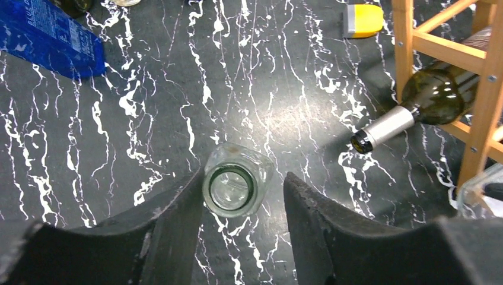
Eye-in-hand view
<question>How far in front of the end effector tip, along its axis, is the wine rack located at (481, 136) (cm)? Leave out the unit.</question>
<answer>10.2</answer>
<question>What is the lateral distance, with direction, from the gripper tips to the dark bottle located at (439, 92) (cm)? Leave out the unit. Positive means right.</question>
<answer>21.8</answer>
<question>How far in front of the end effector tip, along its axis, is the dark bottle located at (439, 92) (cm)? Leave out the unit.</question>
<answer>14.6</answer>
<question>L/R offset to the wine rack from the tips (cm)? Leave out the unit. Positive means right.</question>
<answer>25.8</answer>
